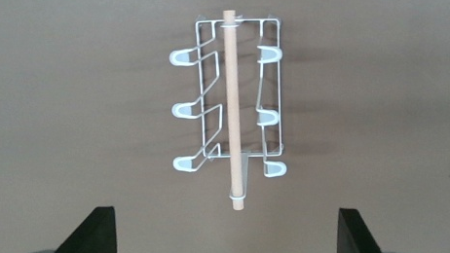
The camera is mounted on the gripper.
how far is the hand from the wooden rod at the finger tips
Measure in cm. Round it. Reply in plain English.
The wooden rod lies roughly 31 centimeters from the fingertips.

